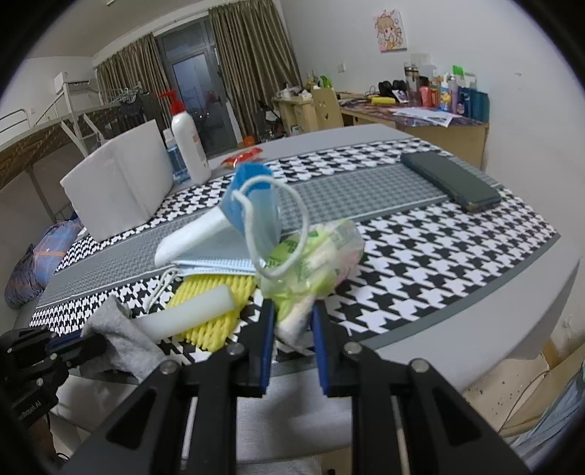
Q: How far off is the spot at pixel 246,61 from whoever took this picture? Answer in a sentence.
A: The camera's distance to the spot at pixel 246,61 comes out to 256.9 centimetres.
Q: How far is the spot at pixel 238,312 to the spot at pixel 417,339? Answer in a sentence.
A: A string stretched from the spot at pixel 238,312 to the spot at pixel 417,339 would measure 12.5 centimetres.
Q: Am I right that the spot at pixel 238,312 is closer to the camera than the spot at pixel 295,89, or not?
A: Yep.
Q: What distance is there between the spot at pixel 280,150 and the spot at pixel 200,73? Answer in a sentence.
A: The distance of the spot at pixel 280,150 from the spot at pixel 200,73 is about 381.6 centimetres.
